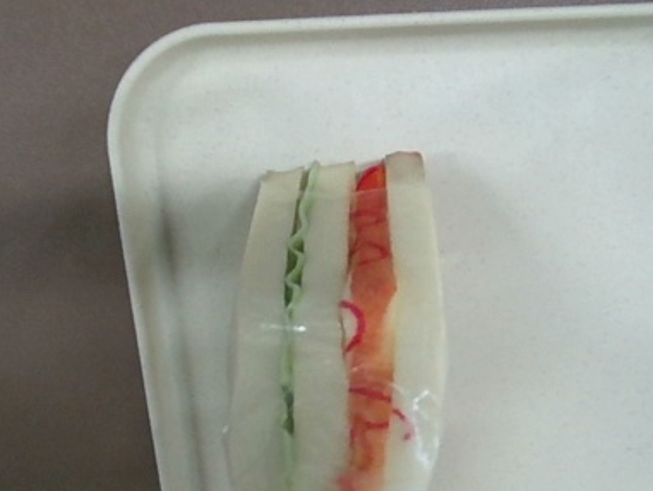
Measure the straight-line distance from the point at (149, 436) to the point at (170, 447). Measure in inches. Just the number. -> 0.4
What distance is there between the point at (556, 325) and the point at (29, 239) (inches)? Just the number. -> 6.9
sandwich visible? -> yes
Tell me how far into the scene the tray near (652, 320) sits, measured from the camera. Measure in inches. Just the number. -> 8.5
